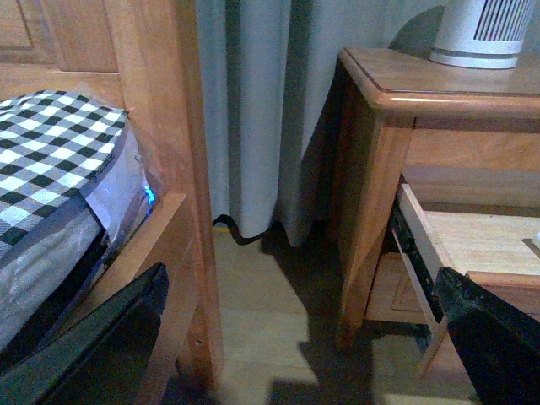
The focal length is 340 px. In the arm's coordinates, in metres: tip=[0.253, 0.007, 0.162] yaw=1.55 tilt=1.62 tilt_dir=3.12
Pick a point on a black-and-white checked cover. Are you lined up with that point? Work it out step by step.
Black-and-white checked cover: at (51, 151)
Spot straight below the gripper: below the image
Error right in the image ≈ -0.166 m
Error up in the image ≈ 0.154 m
Image right, in the arm's axes = (cos(yaw), sin(yaw)) = (cos(1.55), sin(1.55)) = (0.021, 1.000)
Image up, in the arm's axes = (-sin(yaw), cos(yaw)) = (-1.000, 0.021)
Move = error right · image right + error up · image up = -0.166 · (0.021, 1.000) + 0.154 · (-1.000, 0.021) = (-0.157, -0.163) m
Target = tip + move = (0.253, 0.007) + (-0.157, -0.163) = (0.096, -0.156) m
Distance to move = √((-0.157)² + (-0.163)²) = 0.226 m
Lined up (within 0.02 m)? 0.226 ≥ 0.02, so no
